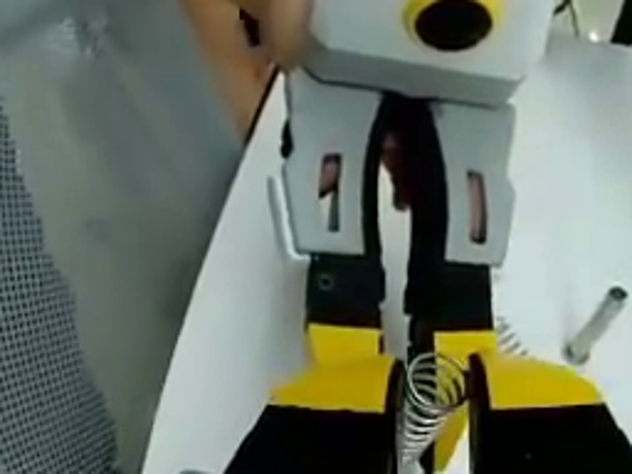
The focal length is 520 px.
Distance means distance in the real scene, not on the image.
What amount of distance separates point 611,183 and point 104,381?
0.373 meters

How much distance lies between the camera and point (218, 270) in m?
0.301

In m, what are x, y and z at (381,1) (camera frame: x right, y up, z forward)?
(0.017, 0.064, 0.132)

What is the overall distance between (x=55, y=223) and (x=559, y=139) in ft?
1.229

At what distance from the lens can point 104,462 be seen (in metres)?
0.237

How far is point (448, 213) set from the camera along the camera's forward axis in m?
0.166

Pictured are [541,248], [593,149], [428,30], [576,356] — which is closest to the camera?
[428,30]

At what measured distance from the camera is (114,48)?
27.0 cm

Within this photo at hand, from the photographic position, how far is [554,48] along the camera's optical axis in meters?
0.509

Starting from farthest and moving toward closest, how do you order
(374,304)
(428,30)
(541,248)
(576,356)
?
1. (541,248)
2. (576,356)
3. (374,304)
4. (428,30)

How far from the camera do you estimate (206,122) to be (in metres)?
0.347

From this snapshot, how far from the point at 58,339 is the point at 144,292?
66mm

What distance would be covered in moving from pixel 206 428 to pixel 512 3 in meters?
0.221

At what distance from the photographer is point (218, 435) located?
0.236 metres

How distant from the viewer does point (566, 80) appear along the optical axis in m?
0.462

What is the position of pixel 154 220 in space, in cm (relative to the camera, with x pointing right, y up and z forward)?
(-9.6, 0.6, 30.0)

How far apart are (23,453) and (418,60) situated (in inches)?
9.13

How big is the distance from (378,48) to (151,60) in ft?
0.654

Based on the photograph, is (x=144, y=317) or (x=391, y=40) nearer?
(x=391, y=40)

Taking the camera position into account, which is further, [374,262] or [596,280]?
[596,280]

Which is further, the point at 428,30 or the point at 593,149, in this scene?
the point at 593,149

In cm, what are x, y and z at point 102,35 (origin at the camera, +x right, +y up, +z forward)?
(-12.3, 10.4, 26.0)

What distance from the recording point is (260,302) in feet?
0.947
